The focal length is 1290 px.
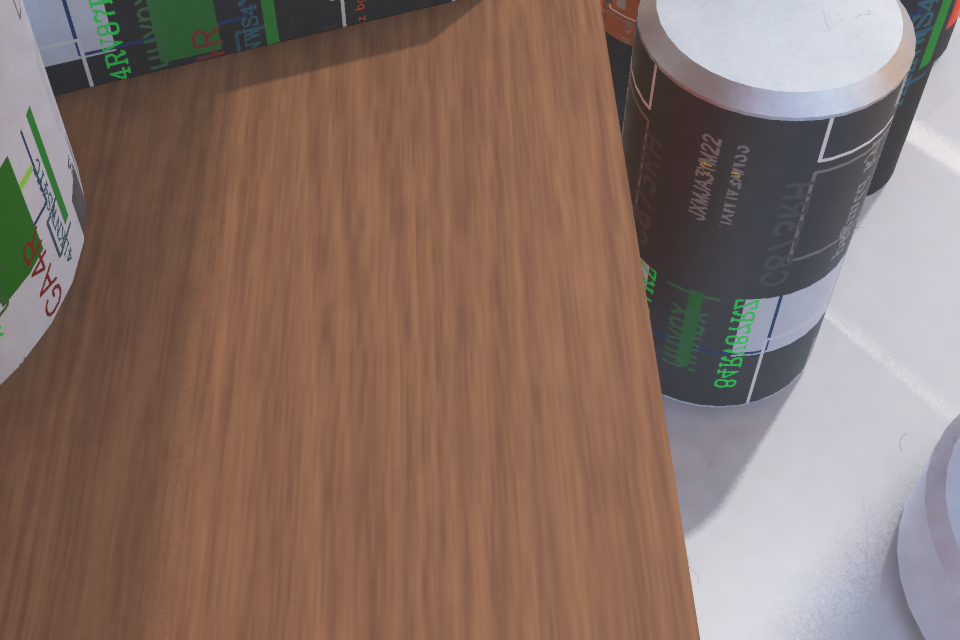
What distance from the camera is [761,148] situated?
0.971 feet

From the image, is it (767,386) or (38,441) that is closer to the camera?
(38,441)

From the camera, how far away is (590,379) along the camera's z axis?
0.569 ft

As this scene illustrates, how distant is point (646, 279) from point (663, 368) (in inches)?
1.31

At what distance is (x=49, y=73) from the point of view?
0.203 metres

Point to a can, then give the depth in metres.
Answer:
(752,176), 0.303 metres

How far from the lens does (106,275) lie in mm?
184

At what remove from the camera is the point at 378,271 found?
18.5 centimetres

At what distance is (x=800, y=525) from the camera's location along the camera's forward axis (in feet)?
1.173

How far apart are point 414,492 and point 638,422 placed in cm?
3.1

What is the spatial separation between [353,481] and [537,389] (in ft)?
0.091

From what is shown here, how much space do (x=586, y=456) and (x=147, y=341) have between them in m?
0.062

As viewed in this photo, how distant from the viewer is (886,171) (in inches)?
17.02

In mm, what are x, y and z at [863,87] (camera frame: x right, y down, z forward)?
(86, -52, 290)

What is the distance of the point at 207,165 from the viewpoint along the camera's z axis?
0.198m

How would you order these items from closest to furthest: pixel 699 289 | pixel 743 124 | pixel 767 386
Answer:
pixel 743 124
pixel 699 289
pixel 767 386

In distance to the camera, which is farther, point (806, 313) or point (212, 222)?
point (806, 313)

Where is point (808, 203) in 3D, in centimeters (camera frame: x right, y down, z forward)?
(7.9, -2.8, 31.1)
